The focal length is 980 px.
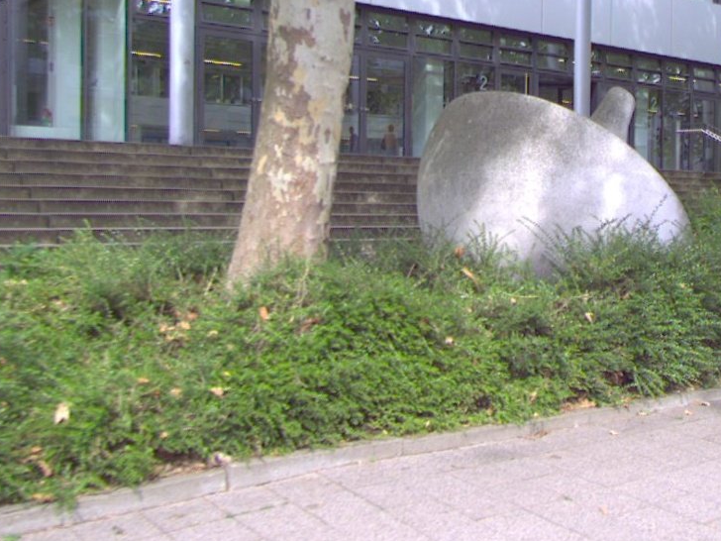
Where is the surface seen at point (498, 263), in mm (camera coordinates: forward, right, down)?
(6901, 983, -52)

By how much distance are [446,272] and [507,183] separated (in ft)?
3.57

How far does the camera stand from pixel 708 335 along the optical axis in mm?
7002

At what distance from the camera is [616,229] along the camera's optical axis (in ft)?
22.4

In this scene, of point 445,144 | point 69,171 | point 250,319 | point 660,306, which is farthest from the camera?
point 69,171

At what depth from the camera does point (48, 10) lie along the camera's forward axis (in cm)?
1819

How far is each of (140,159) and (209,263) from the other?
710 cm

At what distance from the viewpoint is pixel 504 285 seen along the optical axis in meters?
6.87

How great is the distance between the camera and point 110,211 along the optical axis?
37.7 ft

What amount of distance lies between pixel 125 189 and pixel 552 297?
7.38m

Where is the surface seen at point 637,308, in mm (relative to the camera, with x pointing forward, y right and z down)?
(6552, 1887, 256)

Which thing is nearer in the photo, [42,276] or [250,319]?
[250,319]

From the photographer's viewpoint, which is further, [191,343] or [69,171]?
[69,171]

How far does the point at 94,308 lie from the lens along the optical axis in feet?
18.5

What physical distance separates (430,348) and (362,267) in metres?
1.02

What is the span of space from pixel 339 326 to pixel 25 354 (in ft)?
4.93

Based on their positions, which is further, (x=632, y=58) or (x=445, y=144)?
(x=632, y=58)

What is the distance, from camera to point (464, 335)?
222 inches

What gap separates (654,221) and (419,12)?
1500cm

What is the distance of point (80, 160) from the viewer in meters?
12.6

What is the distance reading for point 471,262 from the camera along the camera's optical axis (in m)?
6.83

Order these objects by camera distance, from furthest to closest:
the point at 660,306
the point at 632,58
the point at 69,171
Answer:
the point at 632,58
the point at 69,171
the point at 660,306

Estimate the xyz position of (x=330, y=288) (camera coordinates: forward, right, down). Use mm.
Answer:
(5219, -148, 90)
